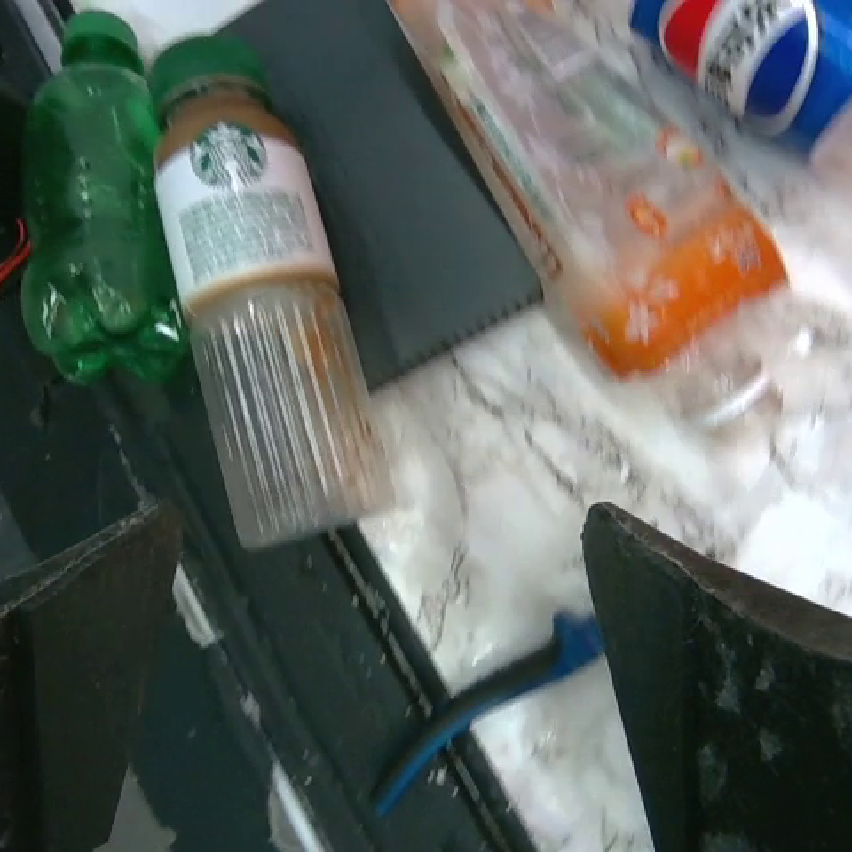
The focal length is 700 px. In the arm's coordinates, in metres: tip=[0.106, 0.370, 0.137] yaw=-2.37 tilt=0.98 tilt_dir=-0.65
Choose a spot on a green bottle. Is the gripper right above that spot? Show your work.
Green bottle: at (98, 291)
Going straight down, the gripper lands at: (464, 511)
Gap right in the image: about -0.111 m
Gap up in the image: about 0.076 m
Image right, in the arm's axes = (cos(yaw), sin(yaw)) = (cos(-2.37), sin(-2.37)) = (-0.717, -0.697)
Image up, in the arm's axes = (-sin(yaw), cos(yaw)) = (0.697, -0.717)
Move = gap right * image right + gap up * image up = -0.111 * (-0.717, -0.697) + 0.076 * (0.697, -0.717) = (0.133, 0.023) m
Target = tip + move = (0.106, 0.370) + (0.133, 0.023) = (0.239, 0.393) m
Distance to move = sqrt(0.133^2 + 0.023^2) = 0.135 m
Lined up (within 0.02 m)? 0.135 >= 0.02, so no
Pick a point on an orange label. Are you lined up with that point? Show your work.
Orange label: at (728, 265)
Going straight down, the gripper lands at: (464, 511)
Gap right in the image: about 0.090 m
Gap up in the image: about 0.073 m
Image right, in the arm's axes = (cos(yaw), sin(yaw)) = (cos(-2.37), sin(-2.37)) = (-0.717, -0.697)
Image up, in the arm's axes = (-sin(yaw), cos(yaw)) = (0.697, -0.717)
Move = gap right * image right + gap up * image up = 0.090 * (-0.717, -0.697) + 0.073 * (0.697, -0.717) = (-0.014, -0.115) m
Target = tip + move = (0.106, 0.370) + (-0.014, -0.115) = (0.092, 0.255) m
Distance to move = sqrt((-0.014)^2 + (-0.115)^2) = 0.116 m
Lined up (within 0.02 m)? 0.116 >= 0.02, so no
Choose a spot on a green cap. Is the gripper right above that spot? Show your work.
Green cap: at (199, 57)
Going straight down, the gripper lands at: (464, 511)
Gap right in the image: about -0.074 m
Gap up in the image: about 0.152 m
Image right, in the arm's axes = (cos(yaw), sin(yaw)) = (cos(-2.37), sin(-2.37)) = (-0.717, -0.697)
Image up, in the arm's axes = (-sin(yaw), cos(yaw)) = (0.697, -0.717)
Move = gap right * image right + gap up * image up = -0.074 * (-0.717, -0.697) + 0.152 * (0.697, -0.717) = (0.159, -0.057) m
Target = tip + move = (0.106, 0.370) + (0.159, -0.057) = (0.265, 0.313) m
Distance to move = sqrt(0.159^2 + (-0.057)^2) = 0.169 m
Lined up (within 0.02 m)? 0.169 >= 0.02, so no
